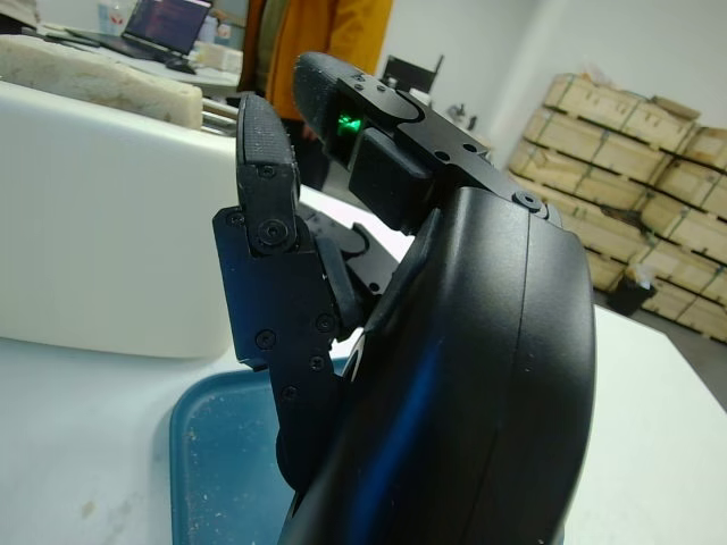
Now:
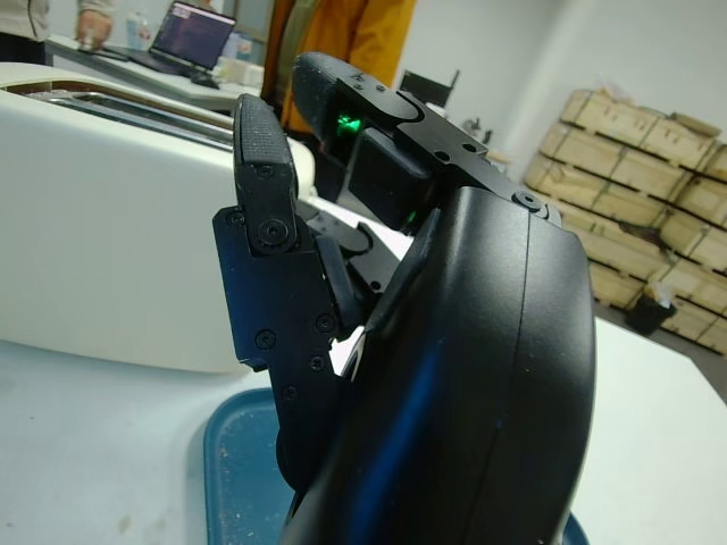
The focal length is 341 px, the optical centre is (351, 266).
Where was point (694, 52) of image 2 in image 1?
[675, 35]
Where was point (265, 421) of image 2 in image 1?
[236, 404]
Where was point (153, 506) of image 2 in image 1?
[117, 491]
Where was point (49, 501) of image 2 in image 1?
[10, 488]
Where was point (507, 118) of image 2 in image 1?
[491, 104]
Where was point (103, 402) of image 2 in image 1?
[66, 389]
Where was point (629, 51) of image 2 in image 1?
[611, 35]
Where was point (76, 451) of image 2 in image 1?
[38, 438]
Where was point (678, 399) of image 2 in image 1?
[652, 373]
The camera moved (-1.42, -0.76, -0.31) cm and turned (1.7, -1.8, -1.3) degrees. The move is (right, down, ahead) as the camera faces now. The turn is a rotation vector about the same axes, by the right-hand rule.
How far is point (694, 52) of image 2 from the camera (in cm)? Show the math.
Same point in image 1: (675, 35)
Lens distortion: too large to triangulate
Estimated depth ≈ 251.6 cm
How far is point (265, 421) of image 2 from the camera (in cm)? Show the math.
Same point in image 1: (236, 404)
Lens distortion: small
Without the rotation = (236, 404) rotated by (-1.7, 1.8, 1.3) degrees = (243, 412)
Disparity in x = 243 − 265 = -22 px
Pixels from centre = 243 − 351 = -108 px
Depth = (focal length × move right − pixels from centre × move ahead) ÷ disparity = (341 × (-1.42) − (-108) × (-0.31)) ÷ (-22) = (-484.22 − 33.48) ÷ (-22) = -517.7 ÷ (-22) = 23.5 cm
